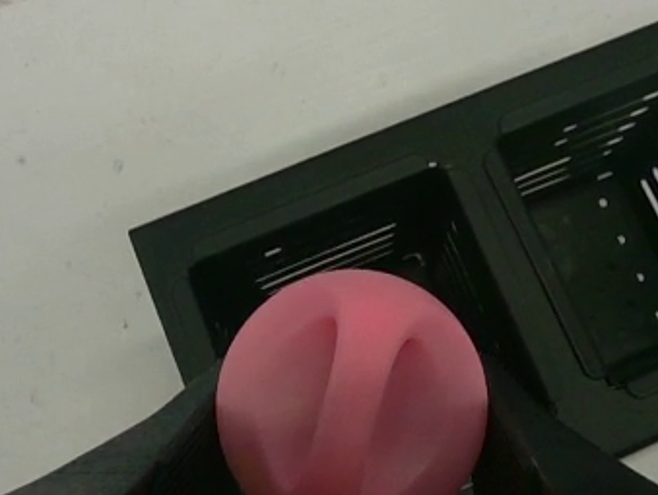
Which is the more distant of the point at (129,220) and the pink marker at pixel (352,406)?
the point at (129,220)

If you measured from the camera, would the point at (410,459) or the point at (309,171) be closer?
the point at (410,459)

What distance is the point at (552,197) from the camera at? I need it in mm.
308 millimetres

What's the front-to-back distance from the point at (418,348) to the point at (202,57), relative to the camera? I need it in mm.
256 millimetres

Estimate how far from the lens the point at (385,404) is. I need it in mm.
105 millimetres

